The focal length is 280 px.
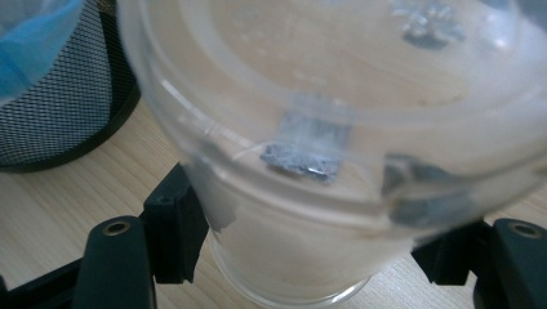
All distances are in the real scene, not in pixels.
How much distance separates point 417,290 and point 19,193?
31.8 cm

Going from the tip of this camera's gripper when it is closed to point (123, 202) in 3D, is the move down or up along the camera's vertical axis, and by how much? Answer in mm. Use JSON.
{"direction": "down", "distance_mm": 33}

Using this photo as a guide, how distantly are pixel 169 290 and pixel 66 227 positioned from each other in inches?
3.89

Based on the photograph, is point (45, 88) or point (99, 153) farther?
point (99, 153)

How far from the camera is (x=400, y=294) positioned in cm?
19.0

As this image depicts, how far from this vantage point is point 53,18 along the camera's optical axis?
13.7 centimetres

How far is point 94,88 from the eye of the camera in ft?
0.75

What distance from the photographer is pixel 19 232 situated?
21.8cm

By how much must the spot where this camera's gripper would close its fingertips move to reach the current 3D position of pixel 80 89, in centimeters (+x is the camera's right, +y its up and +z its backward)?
(-15.9, 5.7, -10.5)

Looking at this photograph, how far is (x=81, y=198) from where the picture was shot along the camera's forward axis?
227mm

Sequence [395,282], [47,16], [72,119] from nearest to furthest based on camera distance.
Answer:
[47,16], [395,282], [72,119]

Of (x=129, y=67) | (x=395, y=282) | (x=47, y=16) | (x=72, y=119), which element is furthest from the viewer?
(x=129, y=67)

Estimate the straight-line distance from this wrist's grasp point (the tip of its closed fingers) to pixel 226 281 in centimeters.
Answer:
12.7

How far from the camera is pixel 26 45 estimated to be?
12.6 cm

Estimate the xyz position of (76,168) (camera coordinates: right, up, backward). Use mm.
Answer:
(-169, -12, -239)

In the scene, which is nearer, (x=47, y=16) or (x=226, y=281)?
(x=47, y=16)

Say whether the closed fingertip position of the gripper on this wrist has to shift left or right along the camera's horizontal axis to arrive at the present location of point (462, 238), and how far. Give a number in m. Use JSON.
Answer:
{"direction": "right", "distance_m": 0.041}

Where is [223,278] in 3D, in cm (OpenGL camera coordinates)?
(-3.5, -8.9, -19.9)

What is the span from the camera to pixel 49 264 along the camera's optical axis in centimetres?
20.6

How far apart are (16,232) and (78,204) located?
48 millimetres

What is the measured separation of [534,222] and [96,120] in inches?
13.91

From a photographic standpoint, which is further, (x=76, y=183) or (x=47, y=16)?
(x=76, y=183)

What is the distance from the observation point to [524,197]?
0.709 ft

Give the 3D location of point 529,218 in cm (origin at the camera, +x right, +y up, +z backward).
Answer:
(19.0, -4.8, -20.6)

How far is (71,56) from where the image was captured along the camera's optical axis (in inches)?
7.90

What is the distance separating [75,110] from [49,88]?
2.6cm

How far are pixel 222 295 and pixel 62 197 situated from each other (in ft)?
0.51
